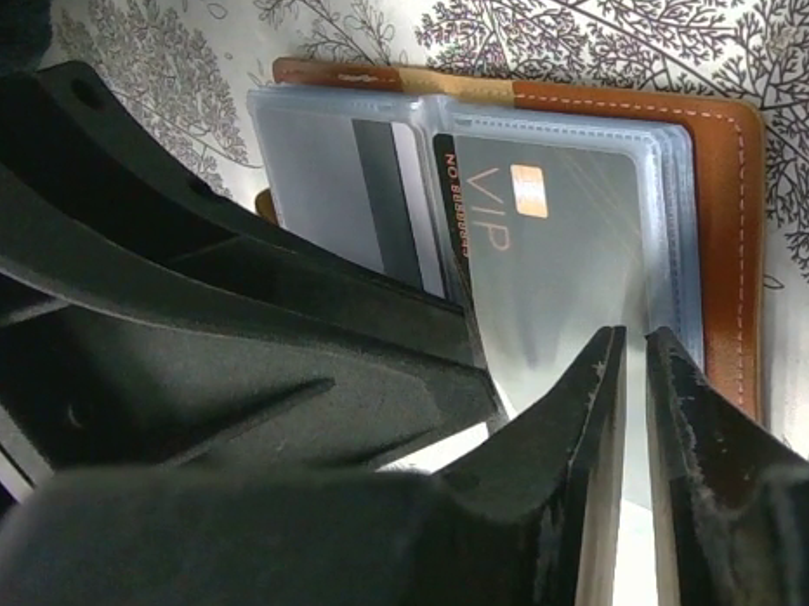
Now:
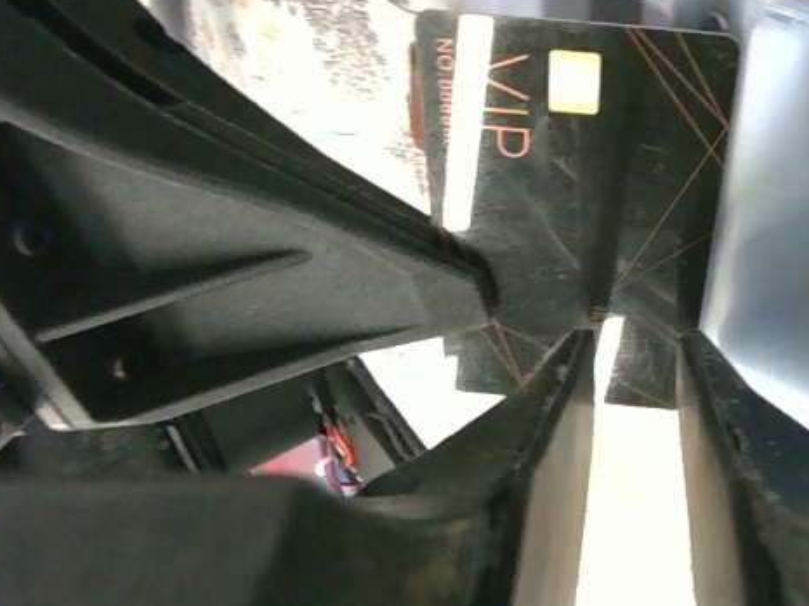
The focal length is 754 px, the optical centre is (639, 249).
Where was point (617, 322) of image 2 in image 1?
hidden
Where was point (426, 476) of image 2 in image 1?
on the gripper
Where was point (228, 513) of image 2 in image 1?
on the gripper
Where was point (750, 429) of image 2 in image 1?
on the gripper
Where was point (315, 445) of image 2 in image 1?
hidden
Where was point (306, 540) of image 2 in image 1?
on the gripper
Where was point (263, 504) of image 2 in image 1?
on the gripper
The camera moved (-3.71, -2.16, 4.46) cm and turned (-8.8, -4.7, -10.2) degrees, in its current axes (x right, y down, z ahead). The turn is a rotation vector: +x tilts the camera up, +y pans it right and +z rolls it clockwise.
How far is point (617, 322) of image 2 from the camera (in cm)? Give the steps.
Same point in image 1: hidden, so can't triangulate
Depth ≈ 15.6 cm
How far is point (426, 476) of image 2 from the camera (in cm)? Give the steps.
Same point in image 1: it moves with the camera, so can't triangulate
Depth ≈ 7.8 cm
